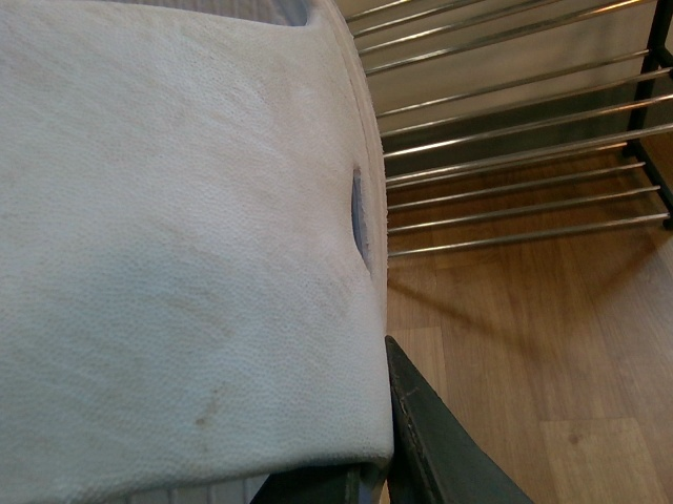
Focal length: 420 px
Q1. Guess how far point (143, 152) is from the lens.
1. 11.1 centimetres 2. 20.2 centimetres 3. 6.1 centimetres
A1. 3. 6.1 centimetres

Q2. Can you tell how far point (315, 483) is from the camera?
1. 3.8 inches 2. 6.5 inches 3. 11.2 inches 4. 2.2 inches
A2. 4. 2.2 inches

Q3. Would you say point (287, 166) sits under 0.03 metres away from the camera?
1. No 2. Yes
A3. 1. No

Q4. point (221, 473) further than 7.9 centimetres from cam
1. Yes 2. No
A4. 2. No

